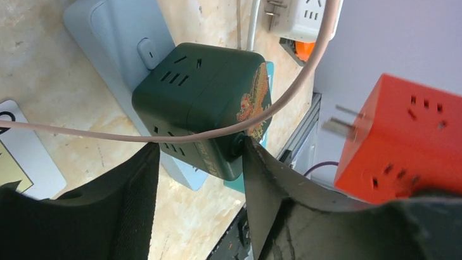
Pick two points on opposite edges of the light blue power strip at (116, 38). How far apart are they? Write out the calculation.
Actual size ≈ 4.8 cm
Endpoints: (88, 58), (160, 9)
Size in pixels = √((160 - 88)² + (58 - 9)²) = 87 px
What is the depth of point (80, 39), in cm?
13.9
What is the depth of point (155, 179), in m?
0.127
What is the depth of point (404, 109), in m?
0.146
